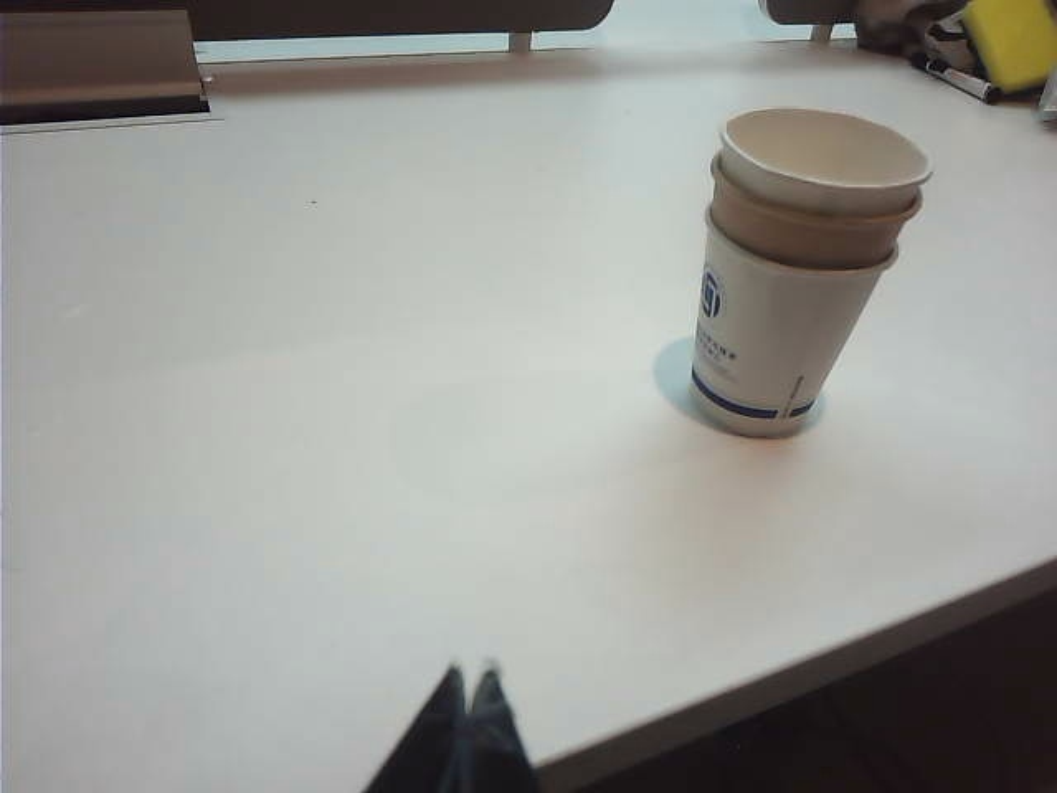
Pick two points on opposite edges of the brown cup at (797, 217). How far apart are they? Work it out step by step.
Actual span ≈ 6.5 cm
Opposite edges: (711, 203), (897, 235)
Apparent span = √((897 - 711)² + (235 - 203)²) = 189 px
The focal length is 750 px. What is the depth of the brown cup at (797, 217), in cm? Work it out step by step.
Depth = focal length × actual span / apparent span = 750 × 6.5 / 189 = 25.8 cm
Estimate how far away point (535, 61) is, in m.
0.78
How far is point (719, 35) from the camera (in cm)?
93.0
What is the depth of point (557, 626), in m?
0.24
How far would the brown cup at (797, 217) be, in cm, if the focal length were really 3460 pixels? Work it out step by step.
Depth = focal length × actual span / apparent span = 3460 × 6.5 / 189 = 119.0 cm
